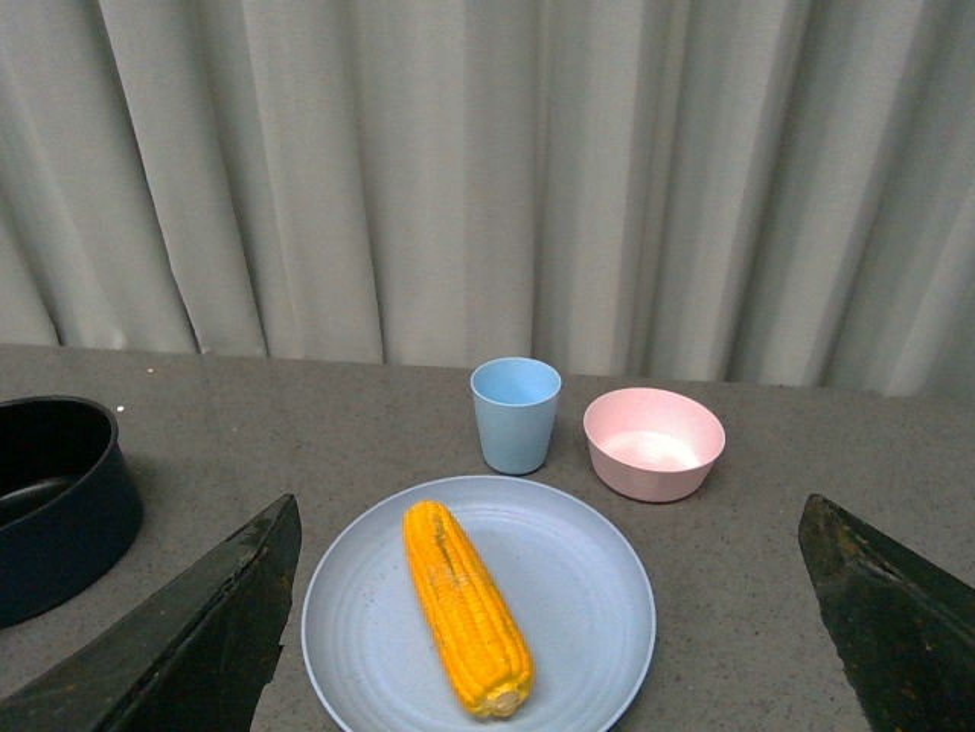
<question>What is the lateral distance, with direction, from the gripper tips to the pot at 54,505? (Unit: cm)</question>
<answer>29.4 centimeters left.</answer>
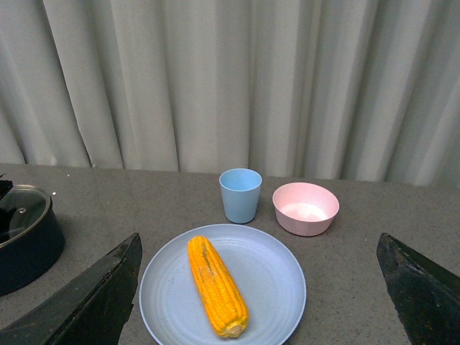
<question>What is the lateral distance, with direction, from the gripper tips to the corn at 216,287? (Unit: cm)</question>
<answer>2.6 centimeters left.</answer>
